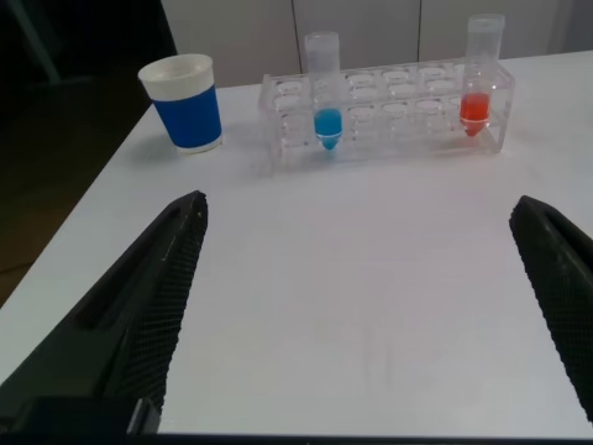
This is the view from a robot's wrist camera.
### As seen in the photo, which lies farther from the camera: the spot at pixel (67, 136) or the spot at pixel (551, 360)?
Of the spot at pixel (67, 136) and the spot at pixel (551, 360), the camera is farther from the spot at pixel (67, 136).

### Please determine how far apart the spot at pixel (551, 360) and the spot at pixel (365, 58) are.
From the spot at pixel (551, 360) to the spot at pixel (365, 58) it is 1.275 m.

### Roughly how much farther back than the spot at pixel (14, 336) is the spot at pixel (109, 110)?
Depth-wise, the spot at pixel (109, 110) exceeds the spot at pixel (14, 336) by 2.291 m.

